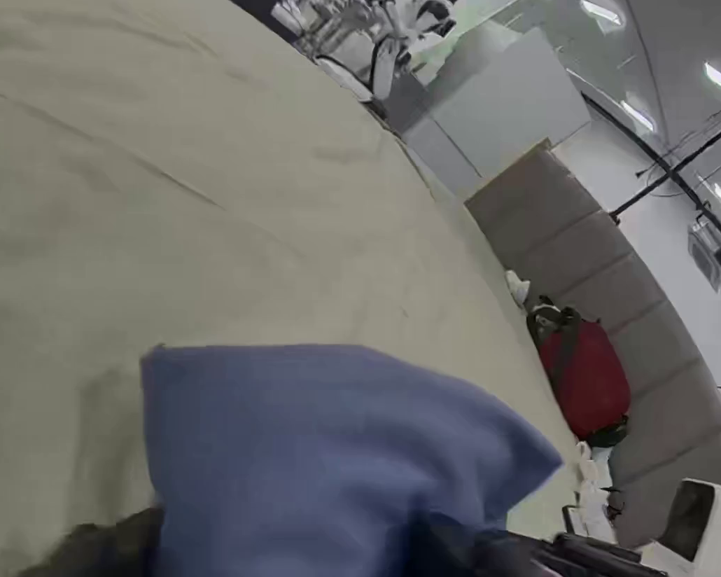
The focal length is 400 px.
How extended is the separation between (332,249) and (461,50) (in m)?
3.845

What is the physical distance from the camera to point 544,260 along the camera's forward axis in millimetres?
1043

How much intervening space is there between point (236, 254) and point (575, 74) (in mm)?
9025

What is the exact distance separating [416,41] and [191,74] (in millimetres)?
2955

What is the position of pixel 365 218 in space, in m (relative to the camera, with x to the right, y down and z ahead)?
(0.005, -0.067, 0.378)

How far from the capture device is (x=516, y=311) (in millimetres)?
875

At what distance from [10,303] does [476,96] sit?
135.91 inches

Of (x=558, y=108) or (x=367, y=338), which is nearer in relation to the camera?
(x=367, y=338)

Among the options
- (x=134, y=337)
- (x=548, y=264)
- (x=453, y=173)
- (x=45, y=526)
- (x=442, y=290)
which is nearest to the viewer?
(x=45, y=526)

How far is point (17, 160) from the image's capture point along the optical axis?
112 mm

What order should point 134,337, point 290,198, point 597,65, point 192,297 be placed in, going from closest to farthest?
point 134,337 → point 192,297 → point 290,198 → point 597,65

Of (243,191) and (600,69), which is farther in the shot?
(600,69)

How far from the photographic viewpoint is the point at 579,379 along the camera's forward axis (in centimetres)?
74.0

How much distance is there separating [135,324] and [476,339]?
393mm

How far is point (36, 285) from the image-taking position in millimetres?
96

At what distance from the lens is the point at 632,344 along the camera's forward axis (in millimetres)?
814

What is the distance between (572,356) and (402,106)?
3.182 m

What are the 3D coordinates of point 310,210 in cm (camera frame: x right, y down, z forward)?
(-3.6, -5.8, 29.0)

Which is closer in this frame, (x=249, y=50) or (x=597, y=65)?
(x=249, y=50)

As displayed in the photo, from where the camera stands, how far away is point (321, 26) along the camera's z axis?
329.7 centimetres

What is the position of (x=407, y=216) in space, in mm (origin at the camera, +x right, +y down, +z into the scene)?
(62, -96, 524)

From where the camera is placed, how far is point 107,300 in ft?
0.378

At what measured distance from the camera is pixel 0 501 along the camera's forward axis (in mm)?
56
